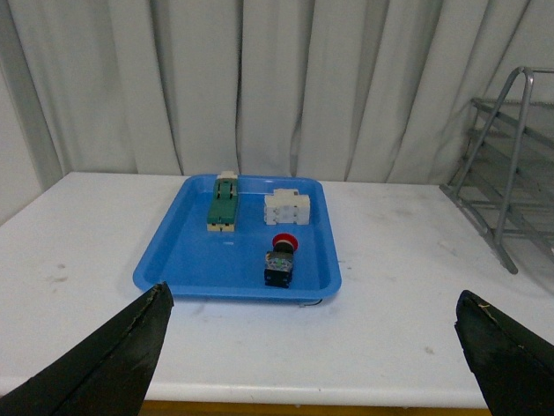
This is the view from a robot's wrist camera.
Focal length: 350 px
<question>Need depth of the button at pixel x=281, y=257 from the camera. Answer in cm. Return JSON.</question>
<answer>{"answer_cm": 47.7}</answer>
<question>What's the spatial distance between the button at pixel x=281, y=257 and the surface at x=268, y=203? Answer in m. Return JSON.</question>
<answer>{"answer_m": 0.144}</answer>
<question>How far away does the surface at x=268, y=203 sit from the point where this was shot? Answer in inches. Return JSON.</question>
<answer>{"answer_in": 23.5}</answer>
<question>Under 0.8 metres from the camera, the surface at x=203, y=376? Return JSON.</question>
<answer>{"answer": true}</answer>
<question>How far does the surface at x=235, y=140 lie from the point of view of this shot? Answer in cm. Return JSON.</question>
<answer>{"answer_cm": 69.9}</answer>
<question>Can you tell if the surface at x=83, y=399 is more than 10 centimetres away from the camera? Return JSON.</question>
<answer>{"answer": false}</answer>
